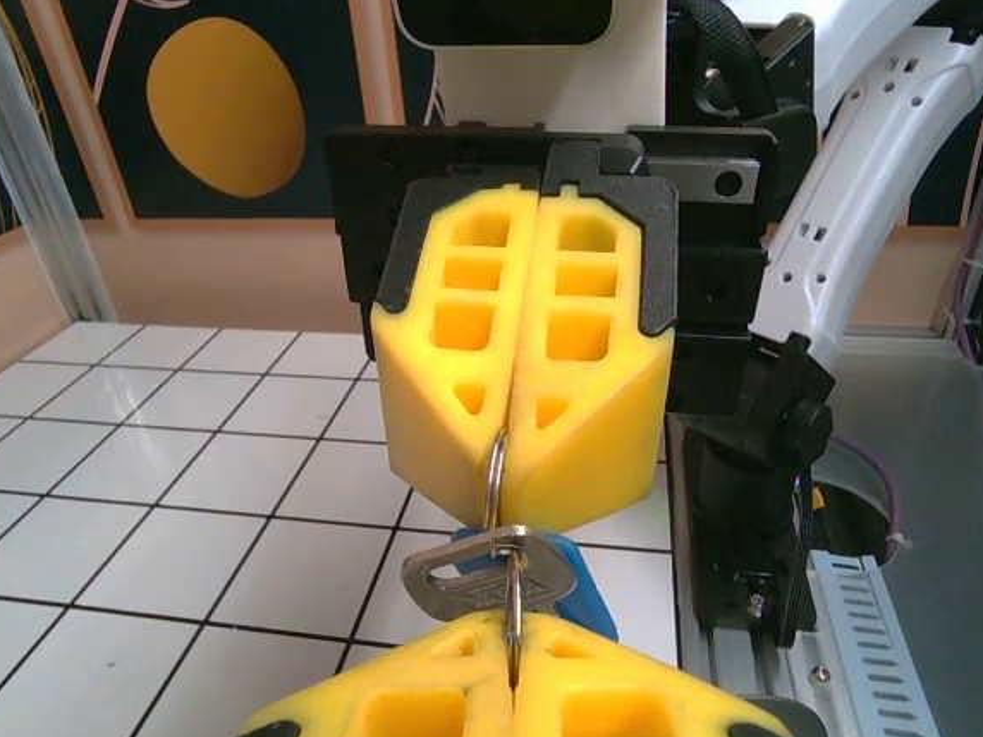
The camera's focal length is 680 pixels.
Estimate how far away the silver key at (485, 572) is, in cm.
11.4
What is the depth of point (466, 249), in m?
0.12
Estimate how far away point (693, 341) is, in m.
0.16
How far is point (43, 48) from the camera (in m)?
0.71
